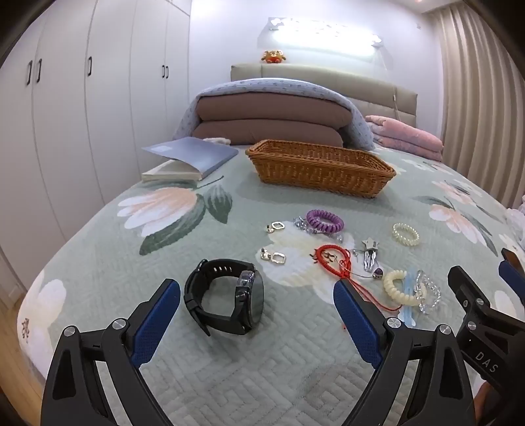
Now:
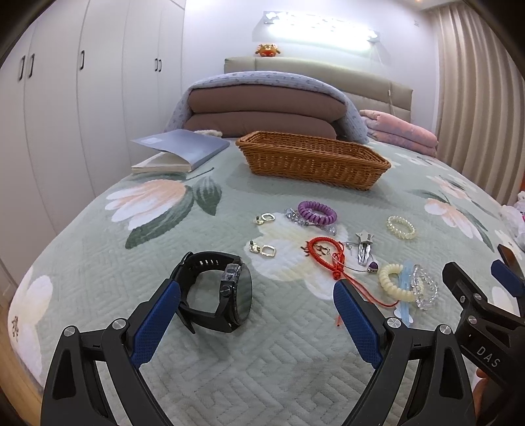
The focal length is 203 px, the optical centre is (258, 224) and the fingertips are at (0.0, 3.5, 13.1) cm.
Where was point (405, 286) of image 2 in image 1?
[408, 291]
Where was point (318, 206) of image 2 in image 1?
[325, 215]
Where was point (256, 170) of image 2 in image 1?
[266, 178]
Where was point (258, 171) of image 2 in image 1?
[267, 180]
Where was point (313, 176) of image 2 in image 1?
[320, 184]
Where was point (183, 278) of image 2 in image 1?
[198, 284]
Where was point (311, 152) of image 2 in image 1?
[319, 161]
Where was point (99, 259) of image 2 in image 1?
[113, 265]
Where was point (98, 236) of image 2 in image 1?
[111, 243]
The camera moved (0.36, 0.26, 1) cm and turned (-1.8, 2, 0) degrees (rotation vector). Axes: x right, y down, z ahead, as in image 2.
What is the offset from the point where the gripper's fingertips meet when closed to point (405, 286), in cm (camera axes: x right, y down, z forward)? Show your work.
Same point in image 1: (408, 291)
Lens distortion: too large to triangulate
Depth ≈ 14.7 cm
Right of the camera ≈ 13.7 cm
Down from the camera ≈ 5.8 cm
Offset = (right, down, depth) - fingertips = (13.7, 5.8, 14.7) - (0.0, 3.5, 13.1) = (13.7, 2.3, 1.6) cm
Between the fingers? no
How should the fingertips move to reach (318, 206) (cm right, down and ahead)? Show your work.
Same point in image 1: (325, 215)
Lens distortion: small
Without the rotation = (325, 215) rotated by (1.8, -2, 0) degrees = (317, 209)
Parallax in y = 209 - 206 = 3 px, too small to triangulate
Depth ≈ 26.6 cm
Right of the camera = (x - centre x) · depth / focal length = (318 - 258) · 26.6 / 203 = 7.9 cm
Down from the camera = (y - centre y) · depth / focal length = (206 - 224) · 26.6 / 203 = -2.4 cm
Offset = (right, down, depth) - fingertips = (7.9, -2.4, 26.6) - (0.0, 3.5, 13.1) = (7.9, -5.9, 13.5) cm
Between the fingers? no
